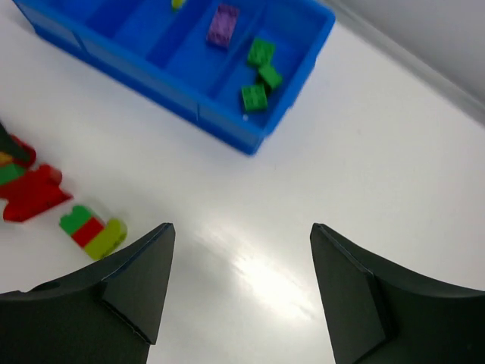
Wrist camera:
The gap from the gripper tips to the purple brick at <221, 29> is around 35.3 cm.
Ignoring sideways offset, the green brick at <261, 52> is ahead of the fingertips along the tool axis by 32.6 cm.
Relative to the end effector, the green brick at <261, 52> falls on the right.
